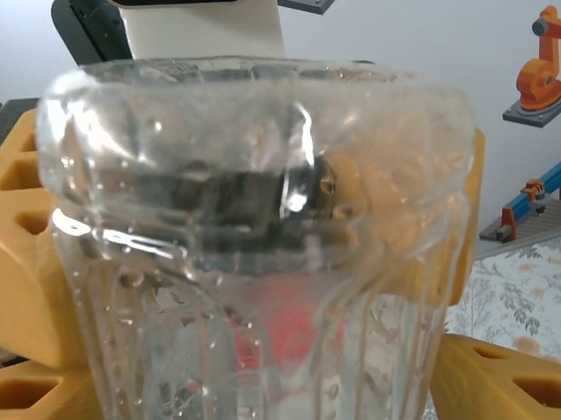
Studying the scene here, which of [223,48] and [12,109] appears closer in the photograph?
[12,109]

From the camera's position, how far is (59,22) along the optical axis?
0.631 ft

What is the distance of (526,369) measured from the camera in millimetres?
72

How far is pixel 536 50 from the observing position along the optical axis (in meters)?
0.600

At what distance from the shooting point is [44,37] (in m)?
0.599

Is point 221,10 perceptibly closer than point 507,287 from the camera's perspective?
Yes

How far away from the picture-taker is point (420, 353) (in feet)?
0.211

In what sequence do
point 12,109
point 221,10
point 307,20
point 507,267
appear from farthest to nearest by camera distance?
point 507,267, point 307,20, point 221,10, point 12,109

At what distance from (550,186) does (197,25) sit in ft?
2.596

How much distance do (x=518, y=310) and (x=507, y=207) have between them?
0.231 m

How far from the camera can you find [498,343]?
0.543 meters

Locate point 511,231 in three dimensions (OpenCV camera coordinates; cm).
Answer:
(45.2, 4.2, 75.9)

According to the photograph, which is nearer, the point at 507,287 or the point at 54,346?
the point at 54,346

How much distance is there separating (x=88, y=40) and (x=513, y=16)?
62.2cm

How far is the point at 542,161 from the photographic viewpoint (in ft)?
2.264

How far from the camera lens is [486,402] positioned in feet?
0.226

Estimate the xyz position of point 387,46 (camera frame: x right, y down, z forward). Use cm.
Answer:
(16.2, -24.9, 59.4)

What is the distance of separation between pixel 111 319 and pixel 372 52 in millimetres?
622

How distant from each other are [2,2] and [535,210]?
3.150 ft

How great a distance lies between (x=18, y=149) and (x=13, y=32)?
68.3 cm

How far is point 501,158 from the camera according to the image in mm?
687

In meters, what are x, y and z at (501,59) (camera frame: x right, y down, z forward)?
(0.345, -0.236, 0.606)

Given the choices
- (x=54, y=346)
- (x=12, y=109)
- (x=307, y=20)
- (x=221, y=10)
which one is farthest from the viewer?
(x=307, y=20)
